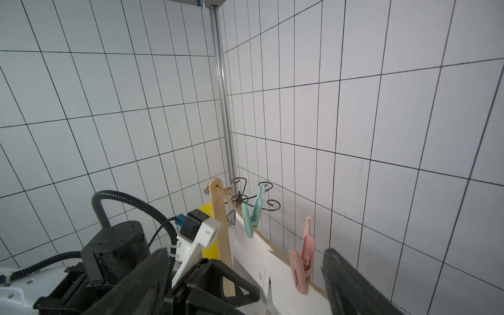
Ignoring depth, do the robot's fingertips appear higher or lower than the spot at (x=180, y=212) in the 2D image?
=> lower
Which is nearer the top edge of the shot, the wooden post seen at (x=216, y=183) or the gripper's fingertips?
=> the wooden post seen at (x=216, y=183)
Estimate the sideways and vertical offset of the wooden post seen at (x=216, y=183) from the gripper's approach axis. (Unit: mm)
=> left: 61 / down: 113
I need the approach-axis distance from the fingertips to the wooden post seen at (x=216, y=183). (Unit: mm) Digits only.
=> 233
